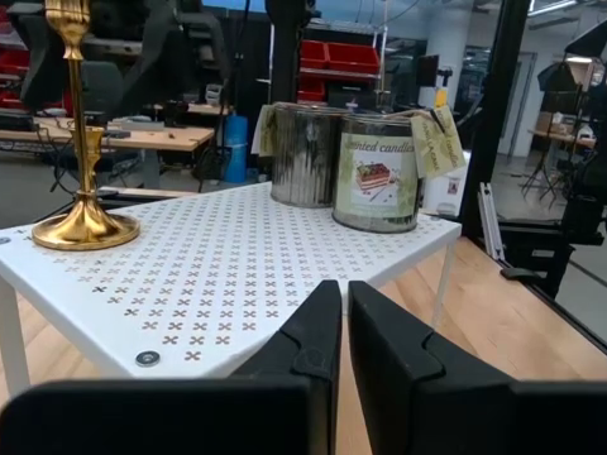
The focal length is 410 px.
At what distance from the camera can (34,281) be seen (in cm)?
21.6

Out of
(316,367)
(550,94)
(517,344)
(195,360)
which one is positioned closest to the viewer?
(316,367)

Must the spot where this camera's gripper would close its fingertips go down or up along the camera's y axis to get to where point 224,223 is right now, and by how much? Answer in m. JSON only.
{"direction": "up", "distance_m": 0.024}

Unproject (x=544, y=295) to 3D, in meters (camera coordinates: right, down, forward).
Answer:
(0.336, 0.094, 0.563)

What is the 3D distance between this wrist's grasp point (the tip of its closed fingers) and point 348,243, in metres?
0.204

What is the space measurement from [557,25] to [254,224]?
4.601 m

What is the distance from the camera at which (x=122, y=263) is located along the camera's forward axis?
246 mm

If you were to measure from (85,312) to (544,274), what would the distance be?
0.672 meters

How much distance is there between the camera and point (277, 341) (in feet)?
0.233

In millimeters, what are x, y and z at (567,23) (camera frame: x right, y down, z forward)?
(2415, -1872, 3700)

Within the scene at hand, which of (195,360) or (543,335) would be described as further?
(543,335)

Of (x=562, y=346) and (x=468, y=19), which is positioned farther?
(x=468, y=19)

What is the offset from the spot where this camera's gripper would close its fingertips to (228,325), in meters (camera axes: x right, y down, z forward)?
(-0.047, 0.026, 0.085)

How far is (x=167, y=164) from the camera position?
311.6 centimetres

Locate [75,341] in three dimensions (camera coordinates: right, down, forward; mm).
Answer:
(-102, 51, 183)

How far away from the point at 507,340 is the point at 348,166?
0.285 m

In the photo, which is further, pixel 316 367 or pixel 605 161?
pixel 605 161

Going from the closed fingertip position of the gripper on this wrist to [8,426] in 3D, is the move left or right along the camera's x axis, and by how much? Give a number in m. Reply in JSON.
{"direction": "left", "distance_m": 0.037}

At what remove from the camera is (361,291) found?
0.097 metres

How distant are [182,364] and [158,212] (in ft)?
0.650

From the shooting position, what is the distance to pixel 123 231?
0.280 m

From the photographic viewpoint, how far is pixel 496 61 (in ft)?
2.327

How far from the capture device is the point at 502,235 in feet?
2.336

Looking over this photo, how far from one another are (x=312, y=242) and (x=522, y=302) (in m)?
0.383

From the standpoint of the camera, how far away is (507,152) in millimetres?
3764

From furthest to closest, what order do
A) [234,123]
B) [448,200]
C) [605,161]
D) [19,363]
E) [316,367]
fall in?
[234,123], [448,200], [605,161], [19,363], [316,367]

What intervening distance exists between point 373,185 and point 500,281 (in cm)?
38.4
